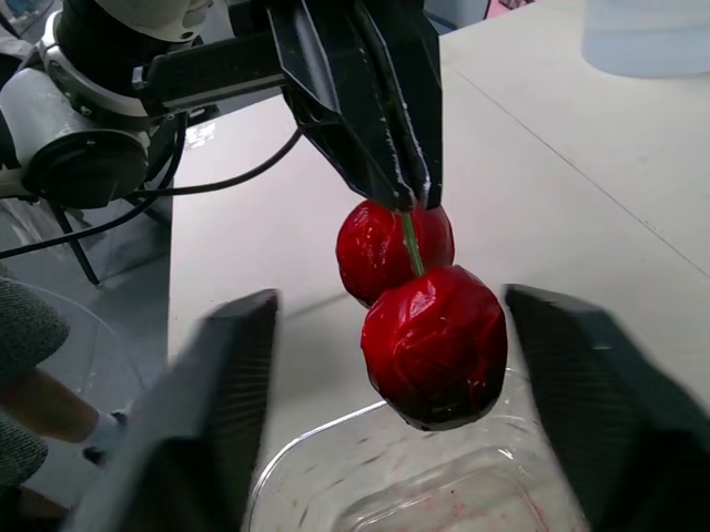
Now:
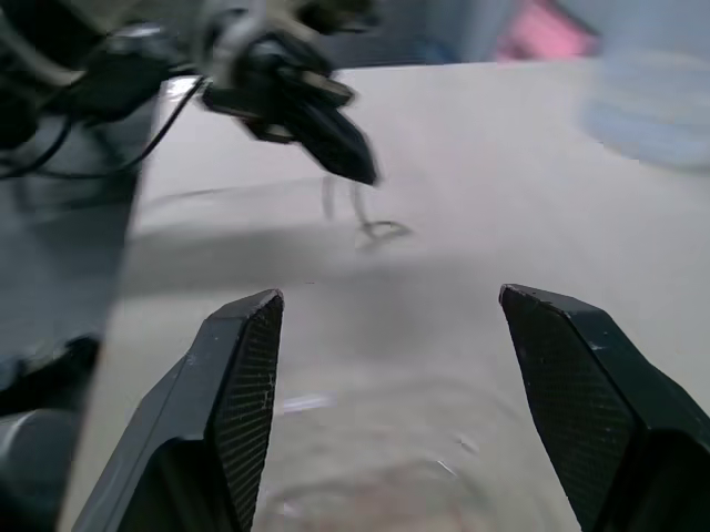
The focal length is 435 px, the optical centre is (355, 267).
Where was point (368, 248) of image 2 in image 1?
hidden
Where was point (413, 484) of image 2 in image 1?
[472, 476]
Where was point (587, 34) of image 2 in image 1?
out of view
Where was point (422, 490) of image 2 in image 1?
[482, 480]
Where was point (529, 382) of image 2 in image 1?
on the gripper
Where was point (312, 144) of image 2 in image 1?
moved
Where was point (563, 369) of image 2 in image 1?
on the gripper
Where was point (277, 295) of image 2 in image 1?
on the gripper
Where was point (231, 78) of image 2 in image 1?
moved
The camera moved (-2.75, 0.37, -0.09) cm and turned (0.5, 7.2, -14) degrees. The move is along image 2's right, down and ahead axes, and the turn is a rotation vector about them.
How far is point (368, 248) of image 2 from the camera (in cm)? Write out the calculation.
Match in image 1: hidden, so can't triangulate
Depth by eye: about 36.7 cm
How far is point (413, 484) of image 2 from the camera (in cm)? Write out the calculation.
Match in image 1: (472, 476)
Lens distortion: small
Corrected for the turn = (472, 476) rotated by (-0.5, -7.2, 14) degrees = (363, 492)
Parallax in x = 363 - 413 = -50 px
Pixels from centre = 363 - 355 = 8 px
Depth = (focal length * move right - pixels from centre * move ahead) / parallax = (435 * (-2.75) - 8 * (-0.09)) / (-50) = (-1196.25 - (-0.72)) / (-50) = -1195.53 / (-50) = 23.9 cm
